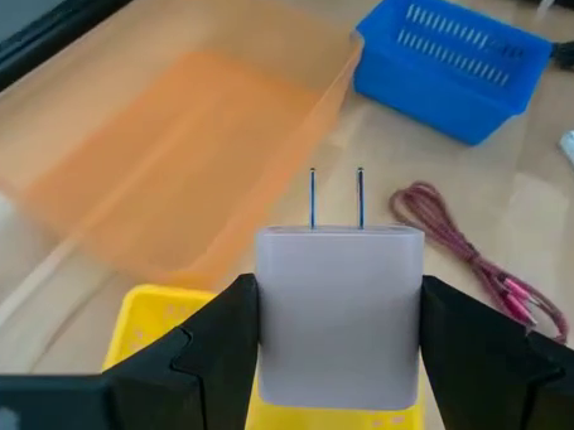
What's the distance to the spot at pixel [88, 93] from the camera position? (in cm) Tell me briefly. In camera coordinates, the spot at pixel [88, 93] has a depth of 33.5cm.
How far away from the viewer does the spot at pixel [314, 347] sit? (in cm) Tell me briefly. In camera coordinates, the spot at pixel [314, 347] has a depth of 10.2cm.
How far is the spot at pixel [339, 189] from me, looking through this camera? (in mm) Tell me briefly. The range from the camera to the spot at pixel [339, 189] is 331mm.
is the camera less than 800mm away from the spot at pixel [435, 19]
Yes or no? yes
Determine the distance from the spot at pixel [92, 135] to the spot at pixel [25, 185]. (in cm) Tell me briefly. The Euclidean distance from the spot at pixel [92, 135] to the spot at pixel [25, 185] measures 6.6cm.
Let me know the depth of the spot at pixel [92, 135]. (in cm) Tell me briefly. The spot at pixel [92, 135] sits 33.8cm from the camera.
